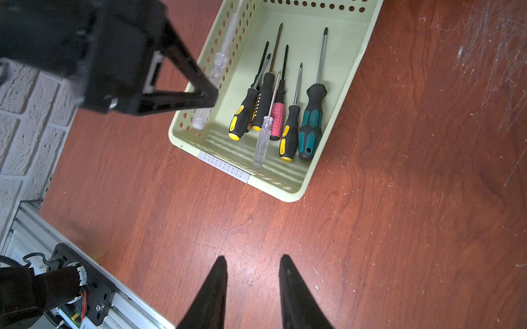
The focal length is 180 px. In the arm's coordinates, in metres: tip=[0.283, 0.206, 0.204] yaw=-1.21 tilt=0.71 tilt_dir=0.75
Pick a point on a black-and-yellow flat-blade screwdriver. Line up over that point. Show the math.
Black-and-yellow flat-blade screwdriver: pixel (262, 106)
Going straight down, the gripper lands at: (294, 220)
Gap right in the picture ≈ -0.042 m
Gap up in the picture ≈ 0.167 m
Picture right, in the arm's axes = (cos(yaw), sin(yaw)) = (cos(-1.21), sin(-1.21)) = (0.353, -0.936)
Picture up, in the arm's axes = (-sin(yaw), cos(yaw)) = (0.936, 0.353)
Move = gap right · picture right + gap up · picture up = -0.042 · (0.353, -0.936) + 0.167 · (0.936, 0.353) = (0.141, 0.098) m
Goal = tip + move = (0.283, 0.206) + (0.141, 0.098) = (0.424, 0.304) m
Distance to move = √(0.141² + 0.098²) = 0.172 m
Lined up to begin with (within 0.02 m)? 0.172 ≥ 0.02, so no
